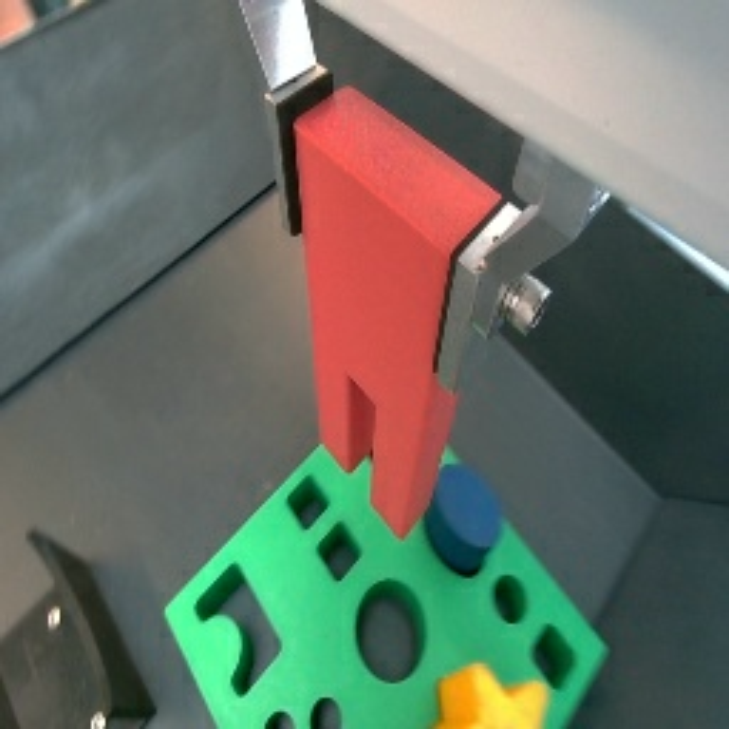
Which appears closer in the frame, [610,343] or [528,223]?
[528,223]

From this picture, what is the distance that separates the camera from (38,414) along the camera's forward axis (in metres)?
0.438

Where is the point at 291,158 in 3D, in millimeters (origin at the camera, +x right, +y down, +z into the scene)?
(-21, -49, 141)

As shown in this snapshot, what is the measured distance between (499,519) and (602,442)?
0.195 m

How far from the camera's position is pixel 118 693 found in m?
0.297

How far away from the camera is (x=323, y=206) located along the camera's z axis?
14.1cm

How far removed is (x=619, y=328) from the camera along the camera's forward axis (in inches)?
15.05

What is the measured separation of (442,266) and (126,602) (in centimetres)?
37.9

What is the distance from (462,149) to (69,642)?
1.545 ft

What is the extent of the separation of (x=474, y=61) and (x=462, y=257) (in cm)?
3.7

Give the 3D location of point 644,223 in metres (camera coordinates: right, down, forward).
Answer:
(0.223, -0.082, 0.340)

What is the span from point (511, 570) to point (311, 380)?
0.229m

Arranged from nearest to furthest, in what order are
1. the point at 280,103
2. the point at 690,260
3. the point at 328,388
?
1. the point at 280,103
2. the point at 328,388
3. the point at 690,260

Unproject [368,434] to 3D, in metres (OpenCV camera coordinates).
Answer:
(0.007, 0.028, 0.235)

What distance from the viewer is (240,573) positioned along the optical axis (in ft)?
1.179

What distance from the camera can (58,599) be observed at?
1.197 ft

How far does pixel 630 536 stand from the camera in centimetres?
39.9

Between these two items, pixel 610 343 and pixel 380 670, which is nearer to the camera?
pixel 380 670

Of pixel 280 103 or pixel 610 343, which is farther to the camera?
pixel 610 343

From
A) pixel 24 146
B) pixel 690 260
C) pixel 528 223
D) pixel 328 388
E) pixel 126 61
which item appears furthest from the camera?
pixel 126 61

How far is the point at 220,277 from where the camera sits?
0.508m

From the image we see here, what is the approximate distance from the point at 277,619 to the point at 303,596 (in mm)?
22

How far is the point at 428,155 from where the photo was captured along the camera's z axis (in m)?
0.125
